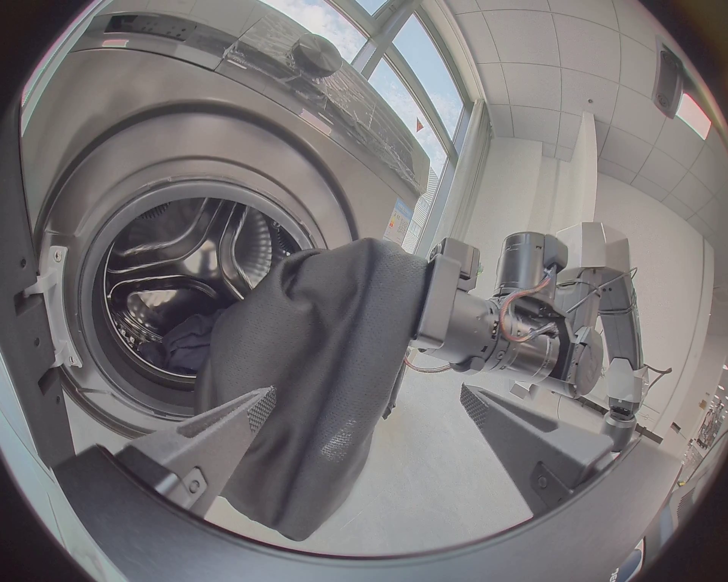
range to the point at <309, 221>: 23.8 cm.
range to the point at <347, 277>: 11.3 cm.
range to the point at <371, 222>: 29.7 cm.
